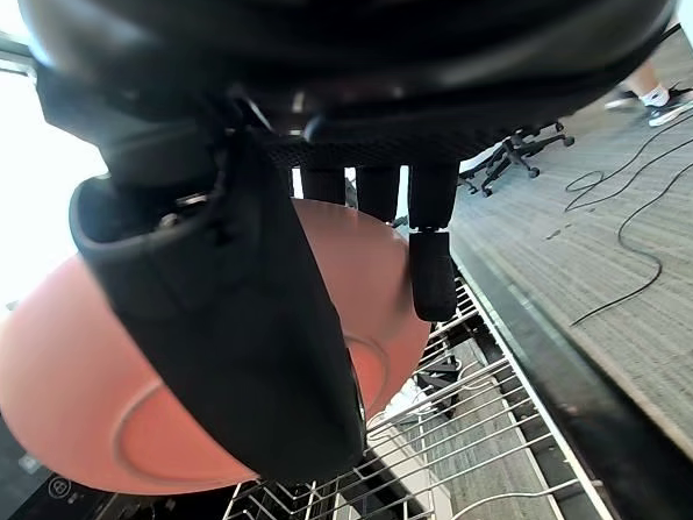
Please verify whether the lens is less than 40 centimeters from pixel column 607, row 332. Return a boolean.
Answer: False
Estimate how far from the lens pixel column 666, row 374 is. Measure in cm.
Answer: Approx. 69.8 centimeters.
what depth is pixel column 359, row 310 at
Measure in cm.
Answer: Approx. 10.8 centimeters.
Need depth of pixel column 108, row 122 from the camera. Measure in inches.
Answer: Approx. 1.8 inches.
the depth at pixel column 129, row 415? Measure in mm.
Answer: Approx. 91 millimeters.
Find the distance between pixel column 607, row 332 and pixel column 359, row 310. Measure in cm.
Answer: Approx. 101.2 centimeters.
